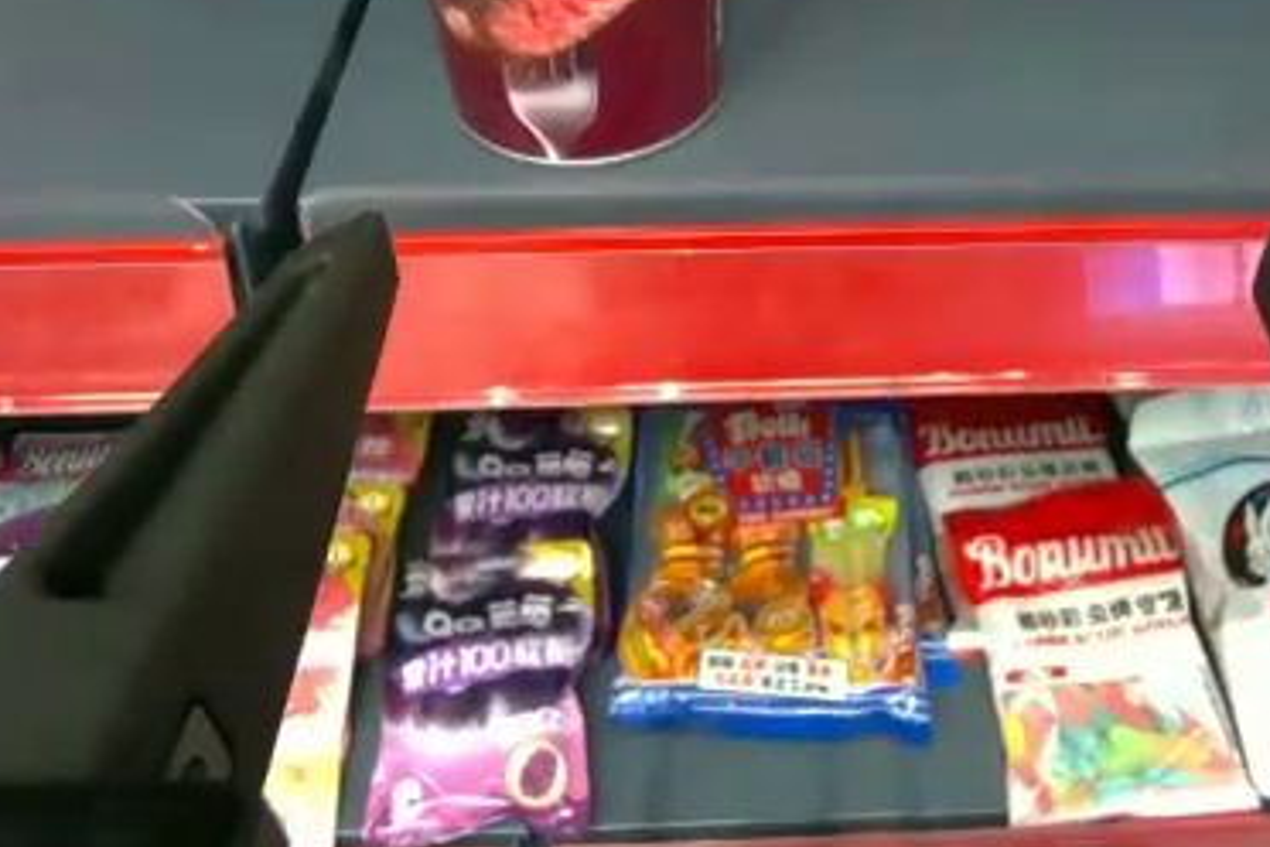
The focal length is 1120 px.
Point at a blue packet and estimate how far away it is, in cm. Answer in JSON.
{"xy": [769, 613], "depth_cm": 58.6}
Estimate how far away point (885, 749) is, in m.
0.565
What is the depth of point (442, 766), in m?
0.552
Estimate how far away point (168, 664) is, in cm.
7.4
